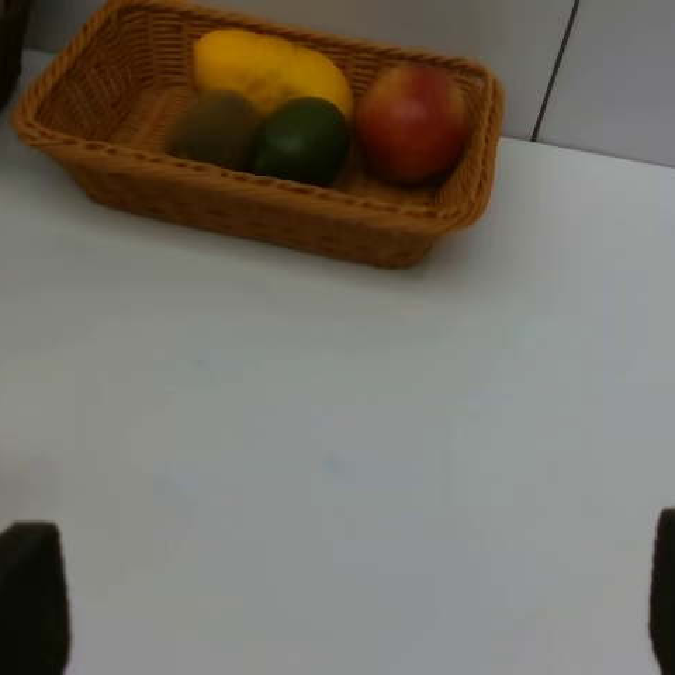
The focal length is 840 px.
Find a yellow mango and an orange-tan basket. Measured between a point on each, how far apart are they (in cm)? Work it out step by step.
Yellow mango: at (274, 71), depth ≈ 60.5 cm
Orange-tan basket: at (100, 111), depth ≈ 61.0 cm
Gap across the image ≈ 12.8 cm
Depth gap = 61.0 - 60.5 = 0.5 cm
Straight-line distance = sqrt(gap across the image^2 + depth gap^2) = sqrt(12.8^2 + 0.5^2) = 12.8 cm
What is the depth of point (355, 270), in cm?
56.0
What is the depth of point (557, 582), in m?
0.419
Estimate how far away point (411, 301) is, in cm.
54.5
